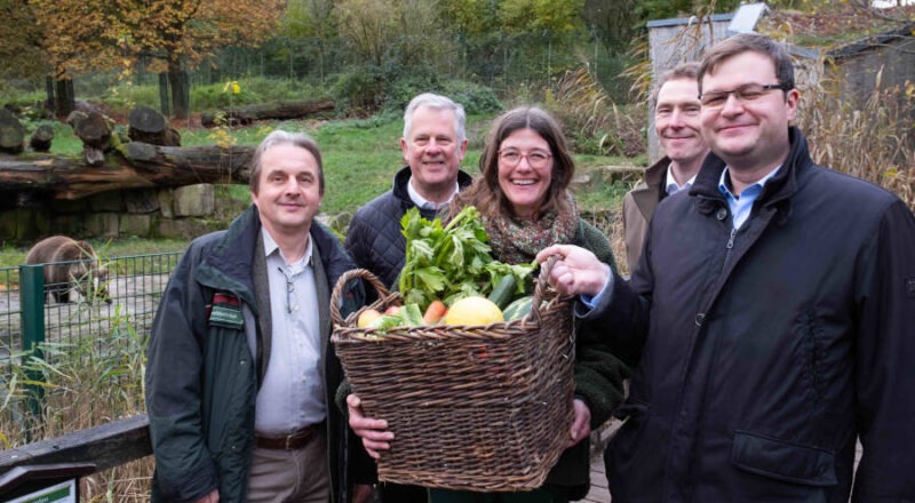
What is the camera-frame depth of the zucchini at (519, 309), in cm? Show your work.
Edge pixels: (503, 315), (532, 302)
Real span parallel to the image plane ≈ 9.3 cm
Span in the image = √((532 − 503)² + (315 − 302)²) = 32 px
Focal length ≈ 790 px
Distance = focal length × real span / span in the image = 790 × 9.3 / 32 = 229.6 cm
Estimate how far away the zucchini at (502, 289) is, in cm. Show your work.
Edge pixels: (516, 277), (495, 304)
Real span parallel to the image plane ≈ 10.2 cm
Span in the image = √((516 − 495)² + (304 − 277)²) = 34 px
Distance = focal length × real span / span in the image = 790 × 10.2 / 34 = 237.0 cm
